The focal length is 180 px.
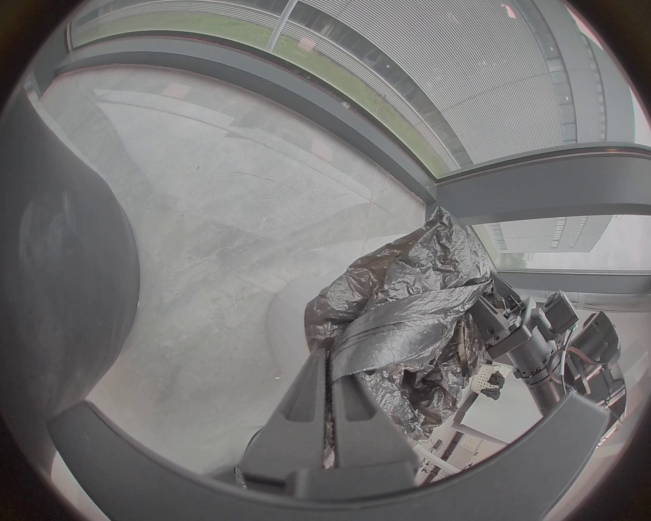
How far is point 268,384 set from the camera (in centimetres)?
29.9

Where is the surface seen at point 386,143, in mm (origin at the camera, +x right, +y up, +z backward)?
(161, 313, -397)

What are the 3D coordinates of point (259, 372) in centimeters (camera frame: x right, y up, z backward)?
(-12.6, -21.1, -29.1)

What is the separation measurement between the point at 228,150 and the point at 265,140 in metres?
0.075

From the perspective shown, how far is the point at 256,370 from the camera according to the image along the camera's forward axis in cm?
28.8

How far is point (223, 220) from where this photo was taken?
10.29 inches

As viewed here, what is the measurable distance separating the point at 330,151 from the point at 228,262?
32.2 cm

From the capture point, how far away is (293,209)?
32.4 cm

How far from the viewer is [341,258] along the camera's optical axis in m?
0.383

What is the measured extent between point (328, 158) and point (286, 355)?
0.426 meters

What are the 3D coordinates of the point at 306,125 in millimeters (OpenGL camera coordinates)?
(-42, 305, -331)

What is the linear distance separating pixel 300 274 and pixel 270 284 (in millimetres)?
62

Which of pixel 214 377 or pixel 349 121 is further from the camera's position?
pixel 349 121

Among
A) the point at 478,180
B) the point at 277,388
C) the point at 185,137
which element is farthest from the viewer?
the point at 478,180

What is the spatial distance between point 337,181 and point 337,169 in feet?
0.102

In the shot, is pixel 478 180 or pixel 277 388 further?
pixel 478 180

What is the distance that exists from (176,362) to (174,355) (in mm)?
14

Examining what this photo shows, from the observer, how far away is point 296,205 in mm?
327

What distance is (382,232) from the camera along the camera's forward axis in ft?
1.468

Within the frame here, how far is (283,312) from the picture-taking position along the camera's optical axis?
0.316 m

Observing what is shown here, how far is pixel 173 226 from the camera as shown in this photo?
21.9 centimetres

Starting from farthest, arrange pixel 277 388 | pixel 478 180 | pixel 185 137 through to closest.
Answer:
pixel 478 180
pixel 277 388
pixel 185 137
